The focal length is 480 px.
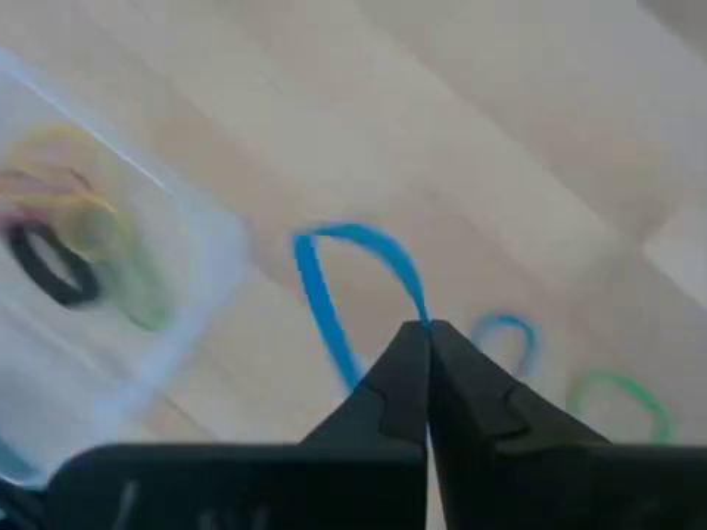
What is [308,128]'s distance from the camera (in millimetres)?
257

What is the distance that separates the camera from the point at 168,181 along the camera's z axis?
267 millimetres

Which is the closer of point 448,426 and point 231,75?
point 448,426

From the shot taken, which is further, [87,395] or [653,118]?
[87,395]

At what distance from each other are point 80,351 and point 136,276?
5.7 centimetres

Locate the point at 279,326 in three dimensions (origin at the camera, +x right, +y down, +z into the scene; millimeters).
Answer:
(-41, 34, 269)

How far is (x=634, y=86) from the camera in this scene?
236 mm

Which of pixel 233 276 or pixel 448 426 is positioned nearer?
pixel 448 426

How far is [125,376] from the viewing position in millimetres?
280

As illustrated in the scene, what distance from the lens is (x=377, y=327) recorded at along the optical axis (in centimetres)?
26.3

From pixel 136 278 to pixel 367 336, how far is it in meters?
0.133

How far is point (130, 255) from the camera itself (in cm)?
27.2

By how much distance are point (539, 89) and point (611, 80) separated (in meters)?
0.037

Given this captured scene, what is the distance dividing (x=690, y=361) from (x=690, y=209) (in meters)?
0.081

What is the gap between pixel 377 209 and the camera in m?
0.257

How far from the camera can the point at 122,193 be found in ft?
0.884

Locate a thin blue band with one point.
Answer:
(346,280)

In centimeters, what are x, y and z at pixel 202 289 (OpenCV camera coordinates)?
(-8.3, 1.3, 26.9)
